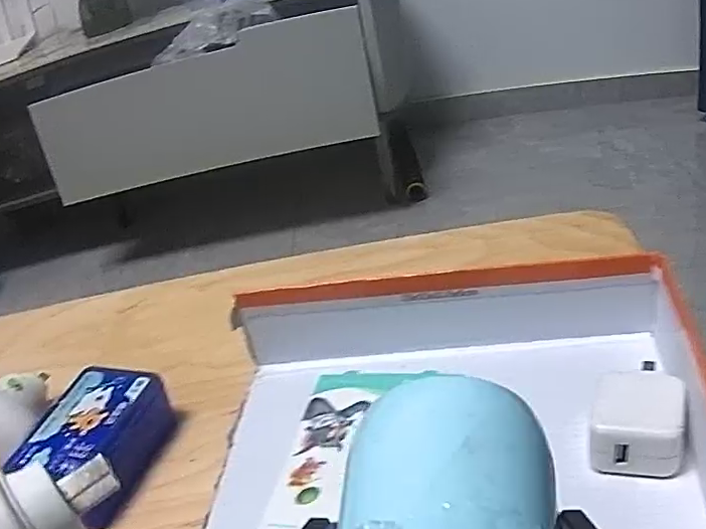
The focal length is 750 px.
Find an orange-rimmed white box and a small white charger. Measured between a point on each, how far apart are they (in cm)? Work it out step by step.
Orange-rimmed white box: at (544, 330), depth ≈ 38.9 cm
Small white charger: at (639, 411), depth ≈ 30.7 cm
Difference across the image ≈ 4.6 cm
Depth difference = 38.9 - 30.7 = 8.2 cm
Total distance = √(difference across the image² + depth difference²) = √(4.6² + 8.2²) = 9.4 cm
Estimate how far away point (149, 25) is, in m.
1.194
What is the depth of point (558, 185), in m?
1.389
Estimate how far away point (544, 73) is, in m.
1.638
